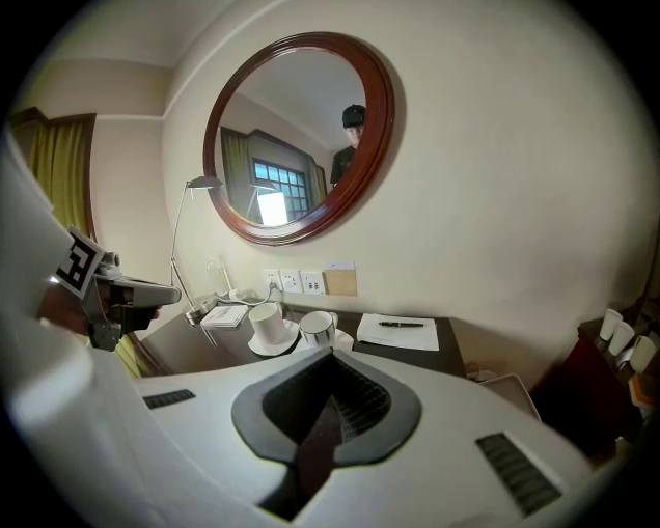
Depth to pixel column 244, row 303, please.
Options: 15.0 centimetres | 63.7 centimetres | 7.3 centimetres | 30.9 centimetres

63.7 centimetres

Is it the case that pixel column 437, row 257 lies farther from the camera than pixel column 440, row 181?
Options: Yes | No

Yes

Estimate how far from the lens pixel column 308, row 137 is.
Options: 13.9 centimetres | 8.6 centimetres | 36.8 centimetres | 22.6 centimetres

36.8 centimetres

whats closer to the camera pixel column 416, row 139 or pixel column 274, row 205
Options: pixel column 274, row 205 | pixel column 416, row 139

pixel column 416, row 139

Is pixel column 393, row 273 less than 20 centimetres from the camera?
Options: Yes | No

No

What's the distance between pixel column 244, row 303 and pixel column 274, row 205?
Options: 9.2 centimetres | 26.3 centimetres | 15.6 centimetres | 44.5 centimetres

44.5 centimetres

